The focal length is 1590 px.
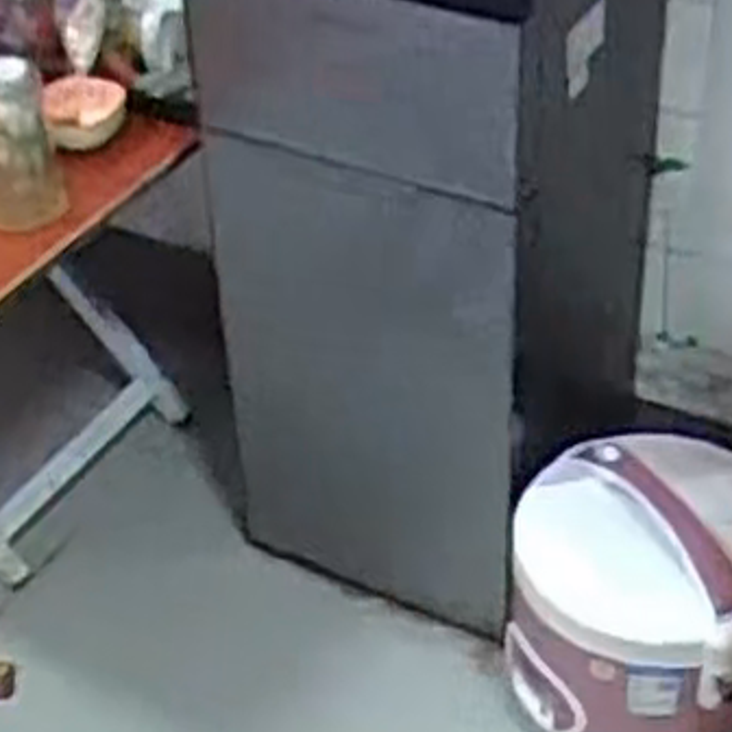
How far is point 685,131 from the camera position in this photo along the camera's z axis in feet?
4.970

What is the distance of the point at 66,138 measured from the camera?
1500 mm

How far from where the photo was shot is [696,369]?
1649 mm

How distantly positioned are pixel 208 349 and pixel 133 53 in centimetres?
43.6

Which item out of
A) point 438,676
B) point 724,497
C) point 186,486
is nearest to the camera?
point 724,497

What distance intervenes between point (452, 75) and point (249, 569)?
66.7 centimetres

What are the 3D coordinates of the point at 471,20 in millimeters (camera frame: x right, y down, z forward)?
(78, -255, 1180)

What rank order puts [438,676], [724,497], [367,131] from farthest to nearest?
[438,676], [724,497], [367,131]

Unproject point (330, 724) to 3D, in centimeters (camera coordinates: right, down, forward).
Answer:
(-3.5, 34.4, 151.8)

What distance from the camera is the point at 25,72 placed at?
4.542 feet

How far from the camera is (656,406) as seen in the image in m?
1.699

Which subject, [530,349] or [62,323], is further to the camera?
[62,323]

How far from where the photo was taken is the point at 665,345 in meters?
1.639

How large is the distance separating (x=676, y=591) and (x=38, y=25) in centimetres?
81.7

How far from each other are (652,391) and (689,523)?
0.317m

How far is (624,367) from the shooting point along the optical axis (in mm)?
1660

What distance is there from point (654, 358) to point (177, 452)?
1.776ft

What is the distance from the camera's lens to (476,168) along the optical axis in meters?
1.291

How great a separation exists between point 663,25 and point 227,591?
0.732 m

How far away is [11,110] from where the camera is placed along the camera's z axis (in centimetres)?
138.5

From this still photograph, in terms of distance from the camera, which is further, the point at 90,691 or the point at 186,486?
the point at 186,486

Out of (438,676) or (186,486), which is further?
(186,486)

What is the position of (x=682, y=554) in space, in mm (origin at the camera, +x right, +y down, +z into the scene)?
(269, 160, 1346)
